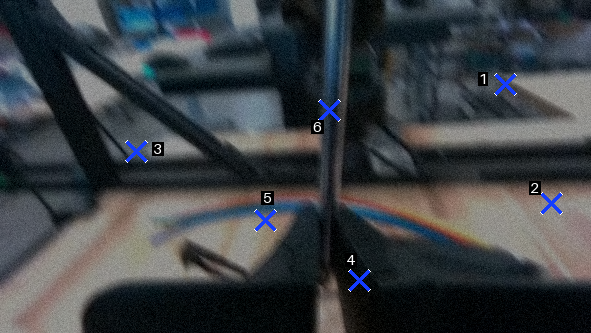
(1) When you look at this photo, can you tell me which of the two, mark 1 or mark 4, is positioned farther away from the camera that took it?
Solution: mark 1
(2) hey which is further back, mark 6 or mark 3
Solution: mark 3
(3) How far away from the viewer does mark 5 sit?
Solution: 35.8 centimeters
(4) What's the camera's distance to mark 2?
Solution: 33.3 centimeters
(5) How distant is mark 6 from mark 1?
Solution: 91.7 centimeters
